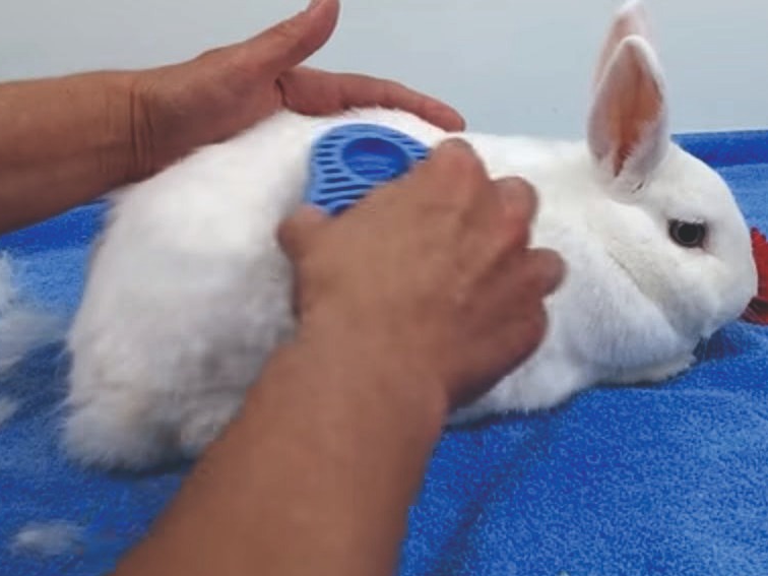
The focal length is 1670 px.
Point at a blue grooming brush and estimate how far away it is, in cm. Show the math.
Position in the image: (358, 164)
Endpoints: (307, 187), (412, 138)
Apparent size = √((412 - 307)² + (187 - 138)²) = 116 px
Real size ≈ 4.7 cm
Distance from the camera = focal length × real size / apparent size = 1670 × 4.7 / 116 = 67.7 cm
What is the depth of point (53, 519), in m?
0.673
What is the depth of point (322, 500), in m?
0.499
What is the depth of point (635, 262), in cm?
77.2
